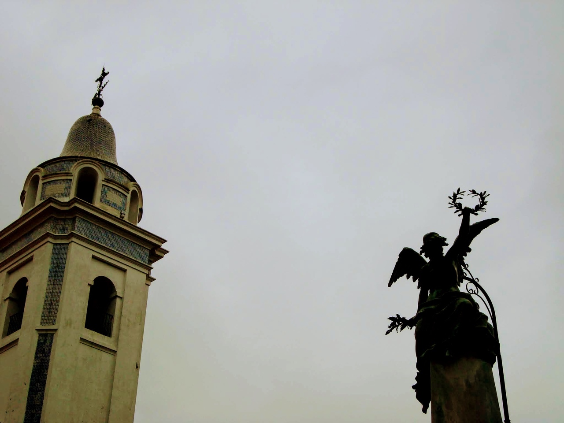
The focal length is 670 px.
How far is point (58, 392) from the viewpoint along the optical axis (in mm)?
16922

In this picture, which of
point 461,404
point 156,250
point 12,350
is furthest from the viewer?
point 156,250

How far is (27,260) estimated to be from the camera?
1988 centimetres

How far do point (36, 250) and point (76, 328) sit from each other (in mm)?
3048

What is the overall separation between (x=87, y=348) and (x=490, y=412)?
1384 cm

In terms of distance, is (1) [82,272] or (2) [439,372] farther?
(1) [82,272]

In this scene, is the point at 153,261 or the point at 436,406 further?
the point at 153,261

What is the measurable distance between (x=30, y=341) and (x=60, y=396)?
178 centimetres

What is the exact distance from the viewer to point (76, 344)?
17891mm

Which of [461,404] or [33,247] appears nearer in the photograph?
[461,404]

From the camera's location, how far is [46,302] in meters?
18.3

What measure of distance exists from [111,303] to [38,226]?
3.24 meters

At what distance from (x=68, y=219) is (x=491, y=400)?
15769 mm

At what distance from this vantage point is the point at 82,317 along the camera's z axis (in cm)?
1842

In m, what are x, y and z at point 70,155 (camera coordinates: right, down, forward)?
(-6.97, -1.83, 22.08)

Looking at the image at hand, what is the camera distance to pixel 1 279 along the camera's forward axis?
20.6 meters

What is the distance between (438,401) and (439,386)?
0.50 feet

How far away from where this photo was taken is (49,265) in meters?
18.9

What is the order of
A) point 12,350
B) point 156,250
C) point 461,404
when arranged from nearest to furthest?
1. point 461,404
2. point 12,350
3. point 156,250

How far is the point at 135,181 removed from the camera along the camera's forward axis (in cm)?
2267

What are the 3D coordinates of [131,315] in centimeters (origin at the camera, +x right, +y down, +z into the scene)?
(-444, 307, 1978)

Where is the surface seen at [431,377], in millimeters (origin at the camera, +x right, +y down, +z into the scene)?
(1553, 1727, 6984)

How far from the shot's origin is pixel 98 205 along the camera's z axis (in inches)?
818
